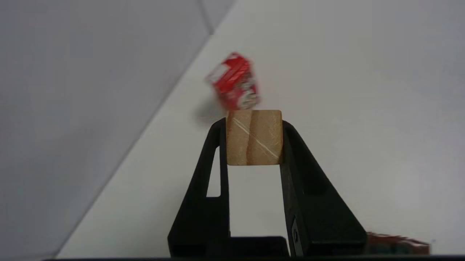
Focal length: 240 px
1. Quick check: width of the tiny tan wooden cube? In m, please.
0.022 m.
